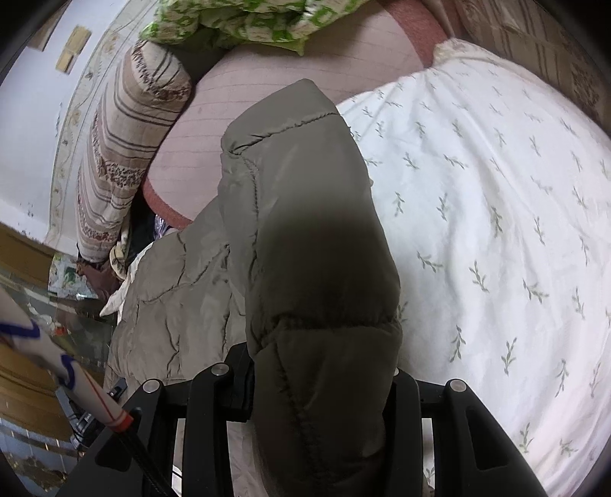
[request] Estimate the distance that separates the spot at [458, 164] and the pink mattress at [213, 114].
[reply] 41.7 cm
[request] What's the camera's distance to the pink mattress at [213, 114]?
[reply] 36.3 cm
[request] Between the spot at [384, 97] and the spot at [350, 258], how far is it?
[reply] 34.6 cm
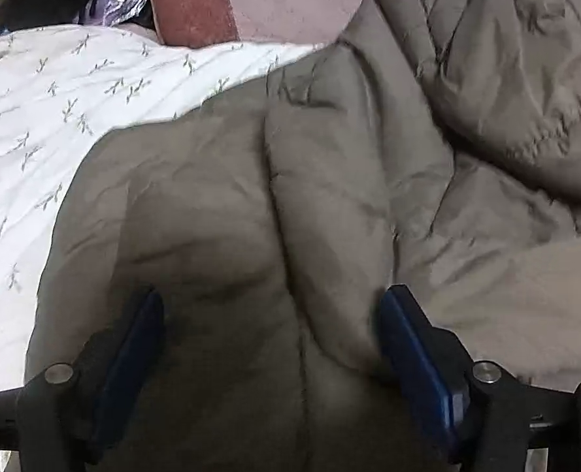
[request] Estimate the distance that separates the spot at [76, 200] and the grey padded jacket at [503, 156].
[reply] 19.1 cm
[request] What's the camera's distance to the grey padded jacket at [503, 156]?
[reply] 13.0 cm
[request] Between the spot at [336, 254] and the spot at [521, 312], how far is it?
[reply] 6.2 cm
